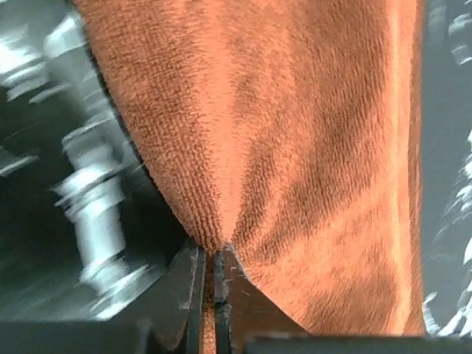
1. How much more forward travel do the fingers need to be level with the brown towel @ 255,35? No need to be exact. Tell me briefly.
4 centimetres or so.
